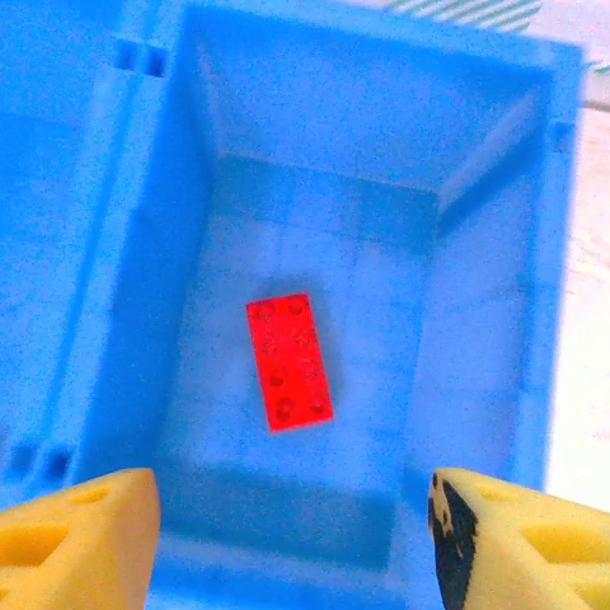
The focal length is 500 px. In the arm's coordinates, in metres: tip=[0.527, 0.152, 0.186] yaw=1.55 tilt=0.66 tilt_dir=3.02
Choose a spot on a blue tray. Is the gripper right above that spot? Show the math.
Blue tray: pixel (198, 159)
Going straight down, the gripper lands at: (267, 438)
Offset right in the image ~ -0.033 m
Offset up in the image ~ 0.127 m
Image right, in the arm's axes = (cos(yaw), sin(yaw)) = (cos(1.55), sin(1.55)) = (0.021, 1.000)
Image up, in the arm's axes = (-sin(yaw), cos(yaw)) = (-1.000, 0.021)
Move = offset right * image right + offset up * image up = -0.033 * (0.021, 1.000) + 0.127 * (-1.000, 0.021) = (-0.128, -0.030) m
New position = tip + move = (0.527, 0.152) + (-0.128, -0.030) = (0.399, 0.122) m
Distance to move = sqrt((-0.128)**2 + (-0.030)**2) = 0.131 m
Lined up (within 0.02 m)? 0.131 >= 0.02, so no
